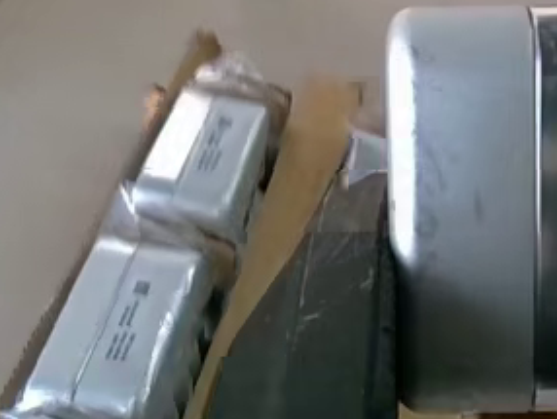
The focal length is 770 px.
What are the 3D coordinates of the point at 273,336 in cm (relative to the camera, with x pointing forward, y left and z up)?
(6.7, 0.0, -1.1)

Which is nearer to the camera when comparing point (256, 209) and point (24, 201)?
point (256, 209)

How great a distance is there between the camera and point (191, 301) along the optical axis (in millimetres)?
171

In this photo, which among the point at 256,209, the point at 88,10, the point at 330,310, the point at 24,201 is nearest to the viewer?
the point at 330,310

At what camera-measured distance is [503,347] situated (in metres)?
0.074

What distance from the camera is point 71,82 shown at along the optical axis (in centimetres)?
26.4

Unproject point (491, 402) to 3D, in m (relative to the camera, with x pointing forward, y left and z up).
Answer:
(0.076, -0.021, -0.019)

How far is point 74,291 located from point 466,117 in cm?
11.9

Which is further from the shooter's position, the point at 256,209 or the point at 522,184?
the point at 256,209

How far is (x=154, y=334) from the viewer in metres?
0.164

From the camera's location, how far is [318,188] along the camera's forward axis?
0.201 metres

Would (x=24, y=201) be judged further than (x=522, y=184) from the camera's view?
Yes

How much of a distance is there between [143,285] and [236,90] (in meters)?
0.059

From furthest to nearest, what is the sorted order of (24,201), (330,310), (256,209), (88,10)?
(88,10), (24,201), (256,209), (330,310)

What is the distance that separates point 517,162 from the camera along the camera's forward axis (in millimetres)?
69

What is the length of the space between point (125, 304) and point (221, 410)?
108mm

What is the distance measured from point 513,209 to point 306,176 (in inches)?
5.28

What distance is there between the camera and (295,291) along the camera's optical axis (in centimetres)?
7.2

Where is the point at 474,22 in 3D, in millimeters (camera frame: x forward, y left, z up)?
(70, -19, 18)

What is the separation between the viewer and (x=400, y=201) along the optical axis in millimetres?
74

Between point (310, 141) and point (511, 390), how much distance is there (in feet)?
0.461

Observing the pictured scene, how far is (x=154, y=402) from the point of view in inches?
6.26
